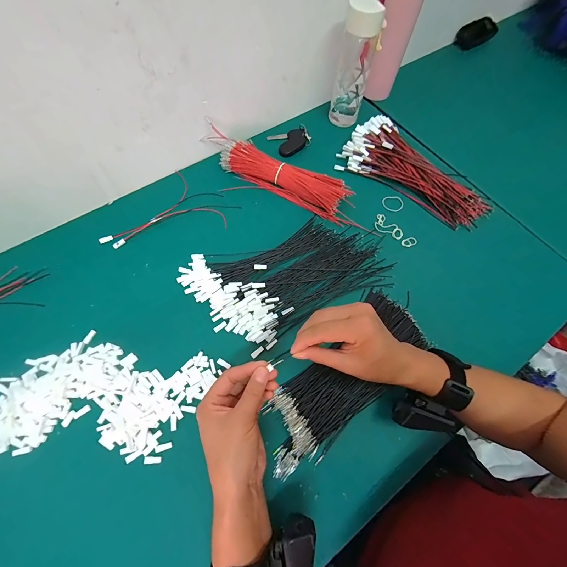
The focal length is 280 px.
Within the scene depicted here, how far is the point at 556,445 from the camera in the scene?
0.996 ft

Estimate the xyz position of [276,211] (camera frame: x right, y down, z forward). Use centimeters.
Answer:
(-1.3, -12.5, 49.1)

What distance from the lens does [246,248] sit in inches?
18.17

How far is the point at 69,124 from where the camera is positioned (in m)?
0.383

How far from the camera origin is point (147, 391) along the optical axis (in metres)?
0.365

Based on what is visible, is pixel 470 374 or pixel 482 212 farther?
pixel 482 212

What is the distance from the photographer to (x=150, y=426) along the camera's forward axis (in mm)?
350

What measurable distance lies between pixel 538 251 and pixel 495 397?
0.316m

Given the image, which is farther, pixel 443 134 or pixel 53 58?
pixel 443 134

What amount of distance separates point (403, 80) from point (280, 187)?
2.289ft

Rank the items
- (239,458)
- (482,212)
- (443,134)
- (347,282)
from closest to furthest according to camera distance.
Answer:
(239,458)
(347,282)
(482,212)
(443,134)

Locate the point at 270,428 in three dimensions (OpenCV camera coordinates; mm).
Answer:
(-16, 184, 358)

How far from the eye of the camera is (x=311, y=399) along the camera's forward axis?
35.1cm

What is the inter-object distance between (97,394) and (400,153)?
608 millimetres

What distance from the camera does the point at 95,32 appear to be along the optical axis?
1.045ft

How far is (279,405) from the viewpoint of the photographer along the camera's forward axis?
1.194ft

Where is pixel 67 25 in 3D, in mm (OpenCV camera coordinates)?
(-235, -281, 306)

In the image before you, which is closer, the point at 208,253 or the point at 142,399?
the point at 142,399

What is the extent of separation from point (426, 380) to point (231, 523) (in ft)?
0.756

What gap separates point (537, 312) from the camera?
1.790ft

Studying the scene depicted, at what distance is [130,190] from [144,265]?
15.4cm

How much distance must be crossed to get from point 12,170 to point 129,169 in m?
0.146

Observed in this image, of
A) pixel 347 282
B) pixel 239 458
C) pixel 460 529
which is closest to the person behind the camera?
pixel 239 458
